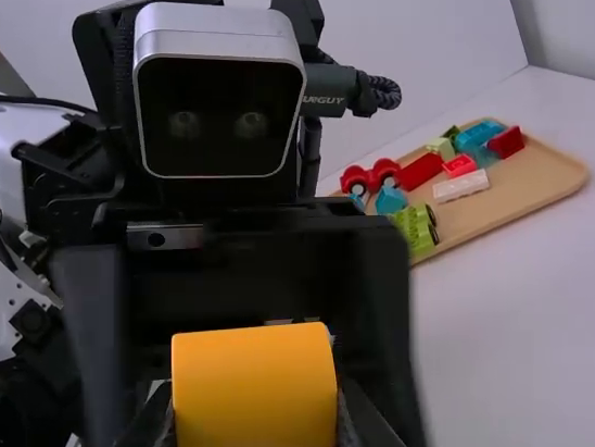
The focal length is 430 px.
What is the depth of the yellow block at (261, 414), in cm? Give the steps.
Actual size ≈ 3.0 cm
Edge pixels: (176, 418), (336, 412)
Size in the image = √((336 - 176)² + (418 - 412)²) = 160 px
Depth = focal length × actual size / size in the image = 430 × 3.0 / 160 = 8.1 cm
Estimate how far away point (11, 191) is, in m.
0.242
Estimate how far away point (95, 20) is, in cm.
18.4
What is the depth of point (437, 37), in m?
0.704
